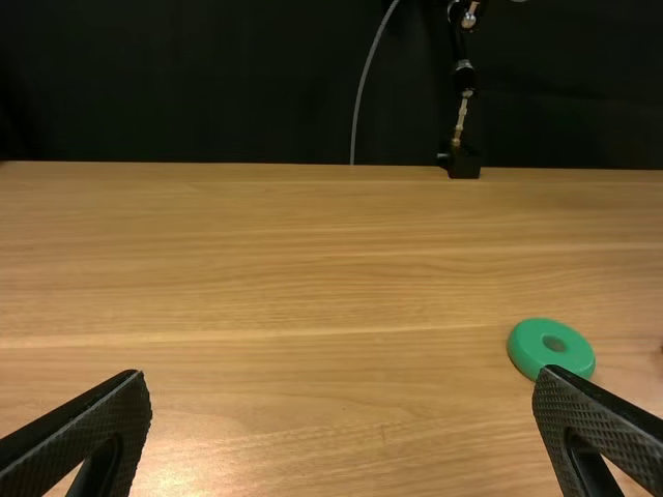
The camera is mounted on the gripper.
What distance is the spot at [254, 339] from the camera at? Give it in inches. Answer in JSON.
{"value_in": 11.9}
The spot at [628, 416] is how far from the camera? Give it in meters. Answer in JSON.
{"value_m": 0.063}
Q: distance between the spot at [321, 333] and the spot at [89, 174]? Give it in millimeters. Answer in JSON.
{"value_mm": 412}
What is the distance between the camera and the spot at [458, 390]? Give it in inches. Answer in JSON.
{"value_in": 10.7}
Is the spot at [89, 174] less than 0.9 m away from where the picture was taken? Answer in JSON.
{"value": true}
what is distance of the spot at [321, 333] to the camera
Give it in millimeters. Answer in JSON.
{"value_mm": 310}
